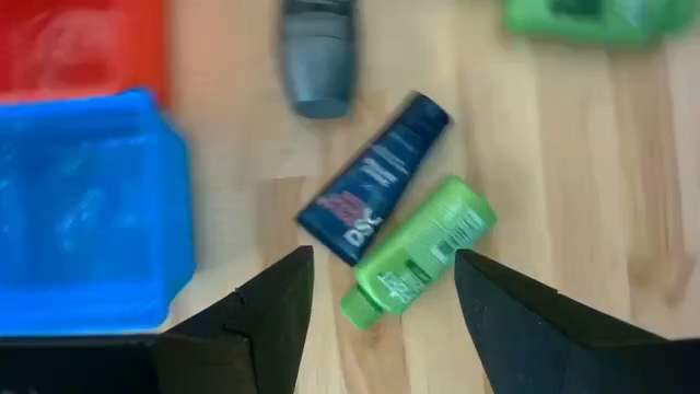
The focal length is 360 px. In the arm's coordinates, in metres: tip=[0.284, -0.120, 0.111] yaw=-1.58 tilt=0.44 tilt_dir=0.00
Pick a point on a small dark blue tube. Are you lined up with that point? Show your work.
Small dark blue tube: at (343, 217)
Where the gripper would land: (372, 248)
Error right in the picture ~ -0.017 m
Error up in the picture ~ 0.020 m
Picture right, in the arm's axes = (cos(yaw), sin(yaw)) = (cos(-1.58), sin(-1.58)) = (-0.009, -1.000)
Picture up, in the arm's axes = (-sin(yaw), cos(yaw)) = (1.000, -0.009)
Move = error right * picture right + error up * picture up = -0.017 * (-0.009, -1.000) + 0.020 * (1.000, -0.009) = (0.020, 0.017) m
Target = tip + move = (0.284, -0.120) + (0.020, 0.017) = (0.304, -0.103) m
Length of the move = sqrt(0.020**2 + 0.017**2) = 0.026 m
Lined up (within 0.02 m)? 0.026 >= 0.02, so no
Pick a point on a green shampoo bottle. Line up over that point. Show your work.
Green shampoo bottle: at (618, 22)
Where the gripper would land: (372, 248)
Error right in the picture ~ 0.142 m
Error up in the picture ~ 0.129 m
Picture right, in the arm's axes = (cos(yaw), sin(yaw)) = (cos(-1.58), sin(-1.58)) = (-0.009, -1.000)
Picture up, in the arm's axes = (-sin(yaw), cos(yaw)) = (1.000, -0.009)
Move = error right * picture right + error up * picture up = 0.142 * (-0.009, -1.000) + 0.129 * (1.000, -0.009) = (0.128, -0.143) m
Target = tip + move = (0.284, -0.120) + (0.128, -0.143) = (0.412, -0.263) m
Length of the move = sqrt(0.128**2 + (-0.143)**2) = 0.192 m
Already lined up (within 0.02 m)? 0.192 >= 0.02, so no
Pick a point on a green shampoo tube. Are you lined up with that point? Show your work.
Green shampoo tube: at (453, 219)
Where the gripper would land: (372, 248)
Error right in the picture ~ 0.045 m
Error up in the picture ~ 0.016 m
Picture right, in the arm's axes = (cos(yaw), sin(yaw)) = (cos(-1.58), sin(-1.58)) = (-0.009, -1.000)
Picture up, in the arm's axes = (-sin(yaw), cos(yaw)) = (1.000, -0.009)
Move = error right * picture right + error up * picture up = 0.045 * (-0.009, -1.000) + 0.016 * (1.000, -0.009) = (0.016, -0.045) m
Target = tip + move = (0.284, -0.120) + (0.016, -0.045) = (0.300, -0.165) m
Length of the move = sqrt(0.016**2 + (-0.045)**2) = 0.048 m
Lined up (within 0.02 m)? 0.048 >= 0.02, so no
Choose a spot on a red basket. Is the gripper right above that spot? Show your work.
Red basket: at (81, 45)
Where the gripper would land: (372, 248)
Error right in the picture ~ -0.195 m
Error up in the picture ~ 0.137 m
Picture right, in the arm's axes = (cos(yaw), sin(yaw)) = (cos(-1.58), sin(-1.58)) = (-0.009, -1.000)
Picture up, in the arm's axes = (-sin(yaw), cos(yaw)) = (1.000, -0.009)
Move = error right * picture right + error up * picture up = -0.195 * (-0.009, -1.000) + 0.137 * (1.000, -0.009) = (0.139, 0.194) m
Target = tip + move = (0.284, -0.120) + (0.139, 0.194) = (0.423, 0.074) m
Length of the move = sqrt(0.139**2 + 0.194**2) = 0.239 m
Lined up (within 0.02 m)? 0.239 >= 0.02, so no
